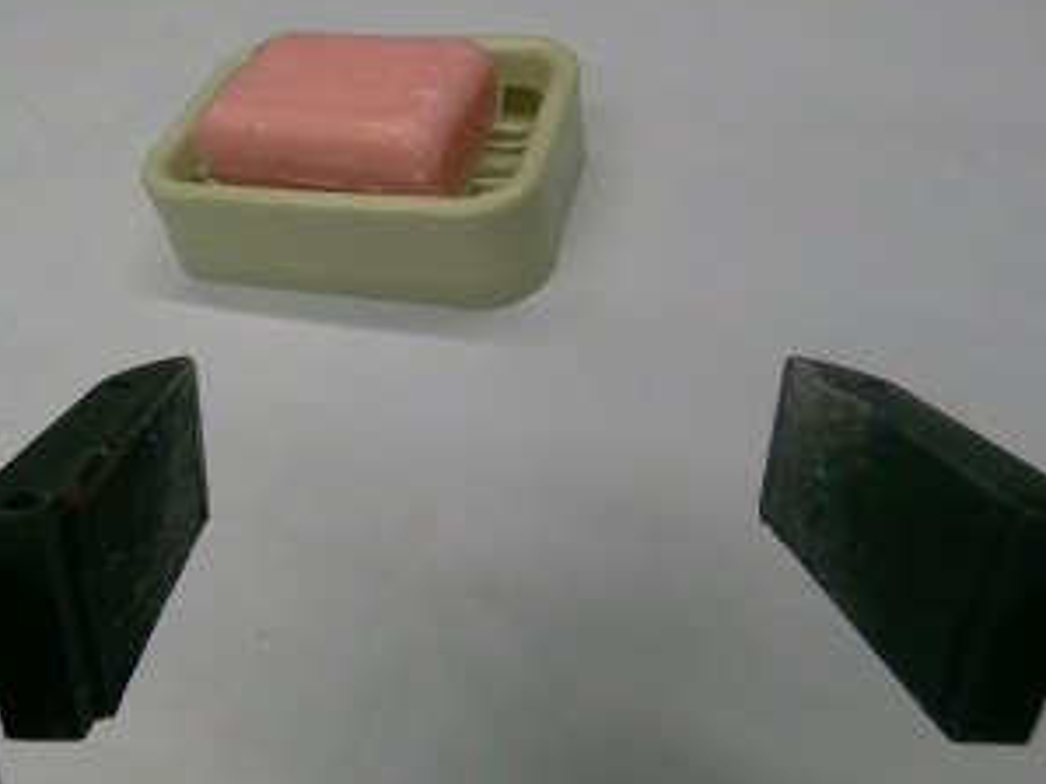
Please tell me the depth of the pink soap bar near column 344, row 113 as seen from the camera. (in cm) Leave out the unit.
20.1
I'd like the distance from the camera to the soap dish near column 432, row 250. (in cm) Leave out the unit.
19.8
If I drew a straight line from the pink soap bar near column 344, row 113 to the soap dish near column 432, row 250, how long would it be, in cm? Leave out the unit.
4.4
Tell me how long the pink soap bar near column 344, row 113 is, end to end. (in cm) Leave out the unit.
8.2
